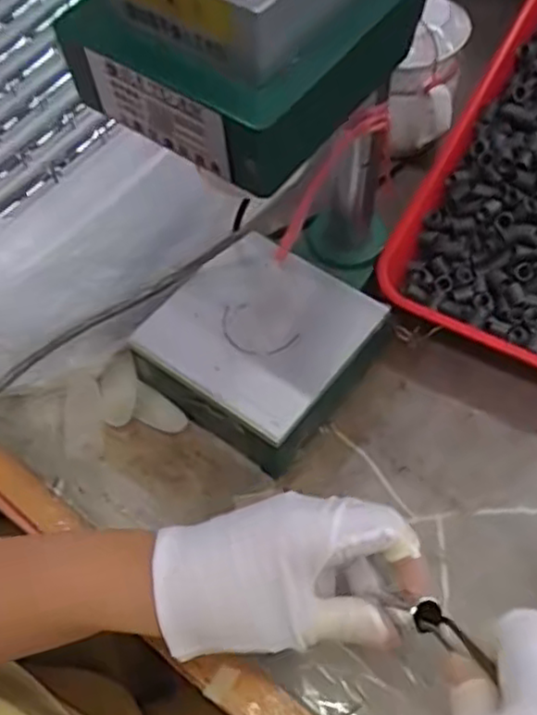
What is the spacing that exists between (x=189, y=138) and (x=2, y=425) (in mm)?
286

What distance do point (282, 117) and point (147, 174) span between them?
276 mm

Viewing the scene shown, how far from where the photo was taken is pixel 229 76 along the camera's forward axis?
9.64 inches

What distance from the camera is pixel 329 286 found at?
1.484 feet

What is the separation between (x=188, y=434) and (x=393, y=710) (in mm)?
208

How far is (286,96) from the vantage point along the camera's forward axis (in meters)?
0.238

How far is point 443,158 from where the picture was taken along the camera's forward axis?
1.676 ft

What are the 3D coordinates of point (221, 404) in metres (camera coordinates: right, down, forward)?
(-0.028, 0.029, 0.416)

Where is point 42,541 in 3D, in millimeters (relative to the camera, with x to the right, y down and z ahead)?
(-114, 93, 344)

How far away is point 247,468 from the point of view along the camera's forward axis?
0.447 m

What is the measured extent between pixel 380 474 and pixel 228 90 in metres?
0.270

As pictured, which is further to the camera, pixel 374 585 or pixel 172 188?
pixel 172 188

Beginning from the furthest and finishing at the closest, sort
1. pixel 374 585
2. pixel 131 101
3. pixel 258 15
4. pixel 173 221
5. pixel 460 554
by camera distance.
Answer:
pixel 173 221
pixel 460 554
pixel 374 585
pixel 131 101
pixel 258 15

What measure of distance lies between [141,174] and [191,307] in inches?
4.37

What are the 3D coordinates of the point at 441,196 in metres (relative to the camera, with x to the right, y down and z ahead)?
(0.122, -0.112, 0.503)

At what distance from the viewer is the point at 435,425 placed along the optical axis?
0.459m

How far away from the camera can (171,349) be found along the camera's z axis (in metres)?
0.444

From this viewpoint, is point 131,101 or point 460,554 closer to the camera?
point 131,101

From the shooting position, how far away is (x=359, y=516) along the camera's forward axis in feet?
1.004

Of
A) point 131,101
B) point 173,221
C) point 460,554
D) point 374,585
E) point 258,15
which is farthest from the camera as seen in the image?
point 173,221

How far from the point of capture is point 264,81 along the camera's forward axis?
24.2 cm

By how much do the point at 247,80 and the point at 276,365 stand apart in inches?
8.48

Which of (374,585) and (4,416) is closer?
(374,585)
